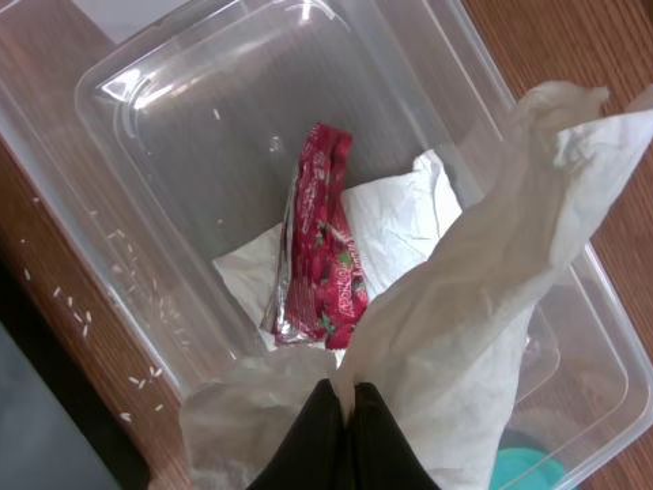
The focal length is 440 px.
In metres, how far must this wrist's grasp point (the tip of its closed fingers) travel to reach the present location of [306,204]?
0.178

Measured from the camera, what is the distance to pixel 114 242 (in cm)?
28.4

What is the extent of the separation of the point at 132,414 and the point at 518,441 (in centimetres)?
26.5

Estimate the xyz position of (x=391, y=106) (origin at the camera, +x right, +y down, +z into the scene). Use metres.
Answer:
(0.042, -0.089, 0.283)

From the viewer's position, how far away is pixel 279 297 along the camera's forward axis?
272 mm

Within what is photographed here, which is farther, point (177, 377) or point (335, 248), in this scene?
point (177, 377)

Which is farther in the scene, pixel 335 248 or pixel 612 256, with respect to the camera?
pixel 612 256

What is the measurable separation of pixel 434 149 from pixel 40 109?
245 millimetres

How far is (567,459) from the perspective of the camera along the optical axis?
20.6 centimetres

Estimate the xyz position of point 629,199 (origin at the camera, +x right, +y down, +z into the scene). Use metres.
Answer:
(0.216, -0.032, 0.303)

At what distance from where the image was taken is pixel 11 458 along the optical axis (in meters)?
0.288

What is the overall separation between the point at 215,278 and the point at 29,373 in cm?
13.2

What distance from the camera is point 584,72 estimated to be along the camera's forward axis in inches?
11.57

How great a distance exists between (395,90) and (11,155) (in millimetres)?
241

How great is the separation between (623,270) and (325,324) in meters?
0.220

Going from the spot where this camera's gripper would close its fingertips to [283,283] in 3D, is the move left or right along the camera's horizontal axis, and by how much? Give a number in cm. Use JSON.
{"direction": "left", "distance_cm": 2.9}

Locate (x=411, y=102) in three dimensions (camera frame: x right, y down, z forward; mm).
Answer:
(55, -92, 283)

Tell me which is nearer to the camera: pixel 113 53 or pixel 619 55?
pixel 113 53

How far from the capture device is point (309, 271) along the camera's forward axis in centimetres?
26.5

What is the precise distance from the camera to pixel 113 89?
0.900 ft

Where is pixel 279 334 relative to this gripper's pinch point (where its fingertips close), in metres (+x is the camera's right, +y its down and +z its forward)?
(-0.032, 0.020, 0.176)

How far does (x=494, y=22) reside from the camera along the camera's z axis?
0.288m

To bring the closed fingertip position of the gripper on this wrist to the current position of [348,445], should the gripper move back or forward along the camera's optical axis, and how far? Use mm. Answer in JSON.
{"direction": "back", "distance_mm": 18}

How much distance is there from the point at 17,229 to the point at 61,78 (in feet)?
0.317

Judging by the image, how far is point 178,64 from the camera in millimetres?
273
